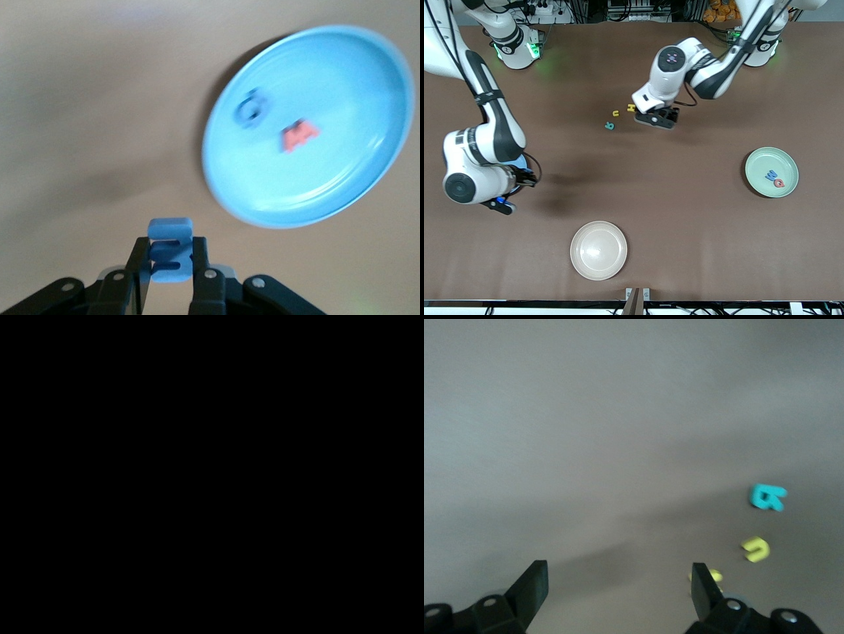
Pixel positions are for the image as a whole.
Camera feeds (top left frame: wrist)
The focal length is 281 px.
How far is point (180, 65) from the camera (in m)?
0.231
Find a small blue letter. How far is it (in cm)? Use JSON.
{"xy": [251, 110], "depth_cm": 25.1}
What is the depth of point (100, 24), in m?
0.210
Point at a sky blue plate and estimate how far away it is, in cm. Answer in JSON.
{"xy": [348, 82], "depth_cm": 25.4}
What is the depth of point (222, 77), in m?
0.240
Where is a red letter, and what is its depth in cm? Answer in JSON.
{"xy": [300, 135], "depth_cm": 26.6}
